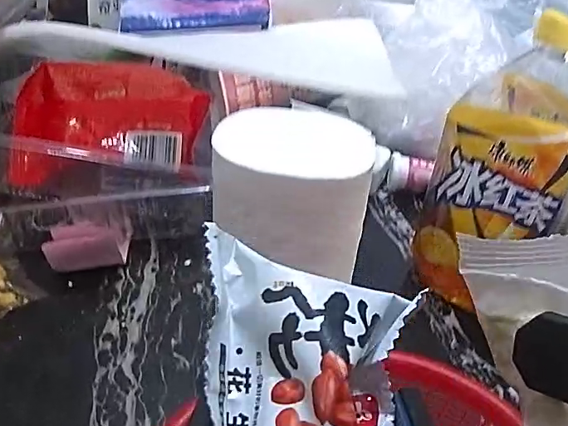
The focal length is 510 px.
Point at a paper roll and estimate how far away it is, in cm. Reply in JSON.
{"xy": [289, 172], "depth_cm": 20.7}
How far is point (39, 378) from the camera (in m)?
0.26
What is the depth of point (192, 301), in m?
0.32
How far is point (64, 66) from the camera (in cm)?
32.7
